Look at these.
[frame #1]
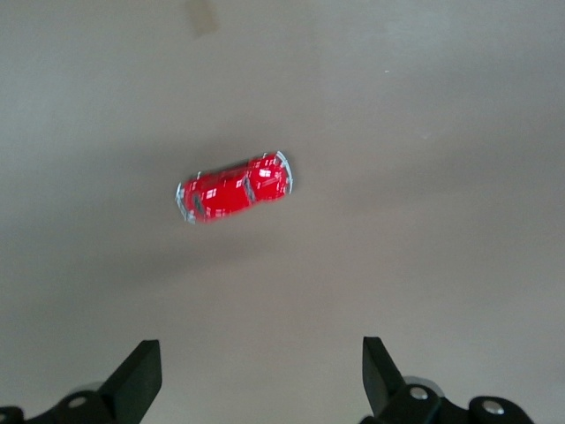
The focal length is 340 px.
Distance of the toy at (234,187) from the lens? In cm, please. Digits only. 32.4
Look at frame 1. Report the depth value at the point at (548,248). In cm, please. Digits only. 40.8
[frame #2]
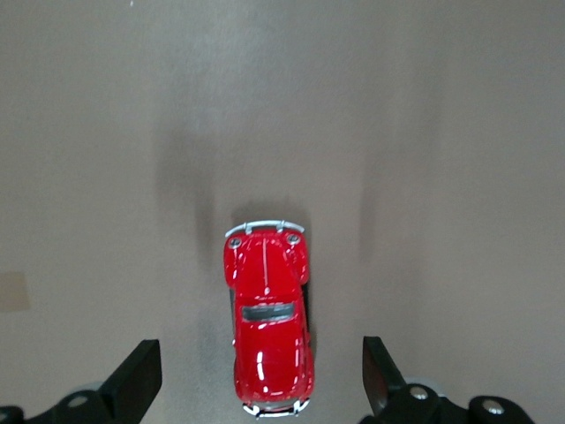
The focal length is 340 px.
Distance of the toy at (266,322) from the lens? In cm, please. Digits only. 17.2
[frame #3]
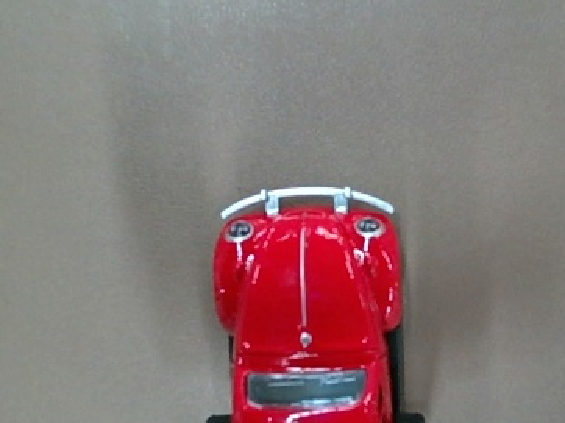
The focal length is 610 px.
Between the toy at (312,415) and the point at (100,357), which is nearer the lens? toy at (312,415)
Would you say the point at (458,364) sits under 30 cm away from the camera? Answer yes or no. Yes
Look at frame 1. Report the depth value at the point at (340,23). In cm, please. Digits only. 30.3
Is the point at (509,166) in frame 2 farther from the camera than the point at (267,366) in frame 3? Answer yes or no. Yes
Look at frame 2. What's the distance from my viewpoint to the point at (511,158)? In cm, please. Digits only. 19.8
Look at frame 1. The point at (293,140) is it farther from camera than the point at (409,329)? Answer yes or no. No
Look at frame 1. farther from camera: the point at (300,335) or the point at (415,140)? point at (300,335)
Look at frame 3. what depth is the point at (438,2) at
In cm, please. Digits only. 15.1
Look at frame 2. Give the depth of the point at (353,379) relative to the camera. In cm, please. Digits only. 21.1
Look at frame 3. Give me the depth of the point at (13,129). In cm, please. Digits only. 16.7
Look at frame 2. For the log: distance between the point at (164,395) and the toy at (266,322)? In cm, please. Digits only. 9.1
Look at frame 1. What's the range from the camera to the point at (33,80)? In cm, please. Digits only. 30.0
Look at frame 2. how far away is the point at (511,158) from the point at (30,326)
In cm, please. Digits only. 29.6
